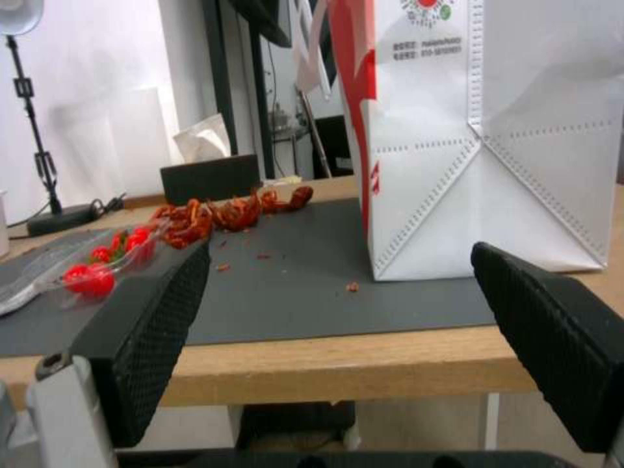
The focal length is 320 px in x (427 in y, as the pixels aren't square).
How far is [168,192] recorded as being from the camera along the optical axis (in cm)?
80.9

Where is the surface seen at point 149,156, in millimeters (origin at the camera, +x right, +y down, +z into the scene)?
(-461, -166, 875)

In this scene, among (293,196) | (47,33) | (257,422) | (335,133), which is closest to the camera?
(293,196)

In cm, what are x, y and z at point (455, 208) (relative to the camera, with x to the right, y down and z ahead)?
(13.1, -1.9, 29.3)

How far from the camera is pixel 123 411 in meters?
0.070

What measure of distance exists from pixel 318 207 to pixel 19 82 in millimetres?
789

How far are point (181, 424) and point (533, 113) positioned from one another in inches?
50.68

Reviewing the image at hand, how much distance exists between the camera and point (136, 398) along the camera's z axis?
0.074 metres

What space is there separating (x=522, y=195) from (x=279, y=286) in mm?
244

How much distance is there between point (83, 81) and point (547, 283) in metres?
1.126

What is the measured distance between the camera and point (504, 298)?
10.2 cm

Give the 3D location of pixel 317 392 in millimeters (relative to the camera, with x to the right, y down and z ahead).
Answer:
(2, 87, 232)

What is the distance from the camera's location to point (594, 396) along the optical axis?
6.9cm

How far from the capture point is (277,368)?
234 mm

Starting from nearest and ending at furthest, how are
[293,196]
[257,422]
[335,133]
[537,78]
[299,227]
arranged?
[537,78] → [299,227] → [293,196] → [257,422] → [335,133]

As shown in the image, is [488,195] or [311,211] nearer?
[488,195]

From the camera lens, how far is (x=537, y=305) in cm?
8.5

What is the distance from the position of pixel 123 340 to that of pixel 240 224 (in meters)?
0.479

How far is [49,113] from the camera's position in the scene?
0.915 metres

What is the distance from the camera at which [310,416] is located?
119.5 cm

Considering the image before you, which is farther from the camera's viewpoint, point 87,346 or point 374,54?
point 374,54

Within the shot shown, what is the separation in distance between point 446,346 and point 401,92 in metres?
0.165

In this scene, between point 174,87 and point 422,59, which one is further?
point 174,87
